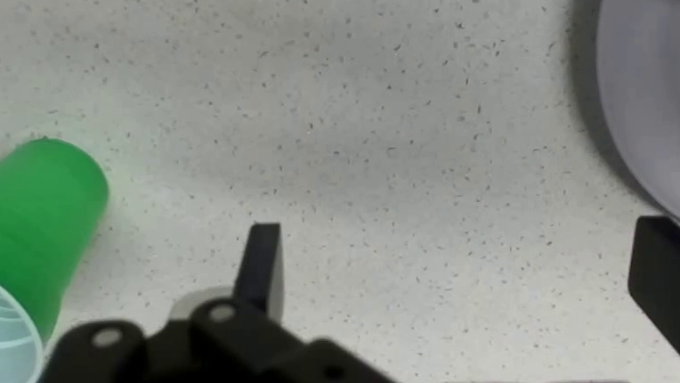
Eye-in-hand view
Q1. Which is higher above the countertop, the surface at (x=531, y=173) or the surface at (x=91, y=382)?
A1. surface at (x=91, y=382)

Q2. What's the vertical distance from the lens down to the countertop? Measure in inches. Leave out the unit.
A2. 11.9

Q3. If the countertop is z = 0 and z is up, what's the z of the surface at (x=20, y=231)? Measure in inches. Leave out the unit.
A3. 3.3

